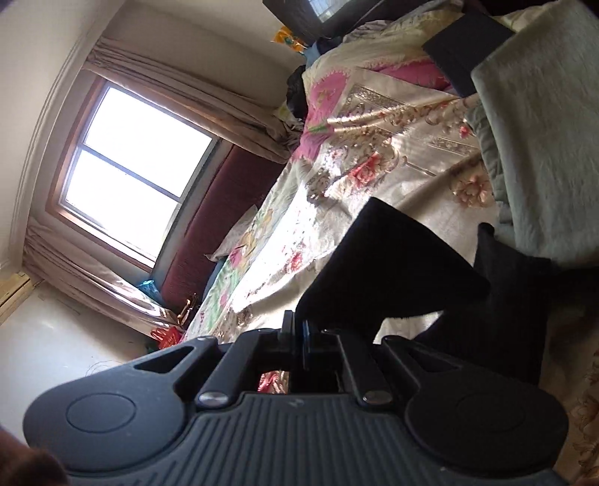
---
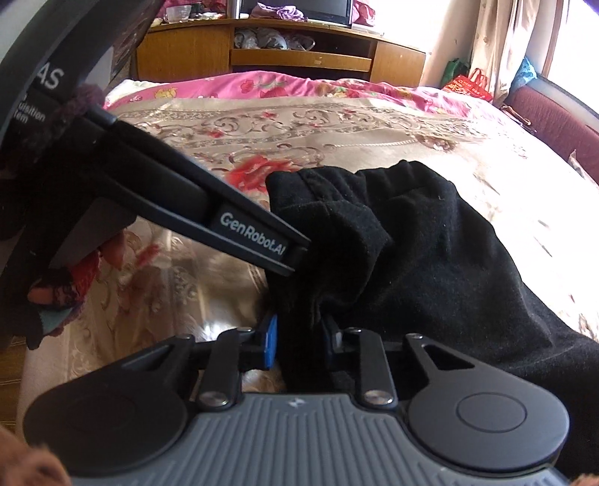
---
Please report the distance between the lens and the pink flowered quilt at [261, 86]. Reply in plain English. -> It's roughly 47 cm from the lens.
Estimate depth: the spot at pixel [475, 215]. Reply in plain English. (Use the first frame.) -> 25 cm, roughly.
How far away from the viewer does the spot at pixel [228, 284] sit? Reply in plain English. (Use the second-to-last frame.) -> Looks like 108 cm.
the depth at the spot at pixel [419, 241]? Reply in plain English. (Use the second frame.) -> Approximately 15 cm.
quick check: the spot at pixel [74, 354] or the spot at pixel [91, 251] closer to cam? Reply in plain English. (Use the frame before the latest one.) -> The spot at pixel [74, 354] is closest.
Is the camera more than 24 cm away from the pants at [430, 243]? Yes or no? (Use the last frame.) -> no
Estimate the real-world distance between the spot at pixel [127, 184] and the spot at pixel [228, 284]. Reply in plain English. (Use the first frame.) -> That's roughly 184 cm.
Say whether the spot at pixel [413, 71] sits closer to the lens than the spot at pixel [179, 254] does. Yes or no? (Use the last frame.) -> no
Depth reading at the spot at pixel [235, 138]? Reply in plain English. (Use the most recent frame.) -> It's 35 cm away.
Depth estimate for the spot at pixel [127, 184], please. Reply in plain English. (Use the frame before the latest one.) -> Depth: 217 cm.
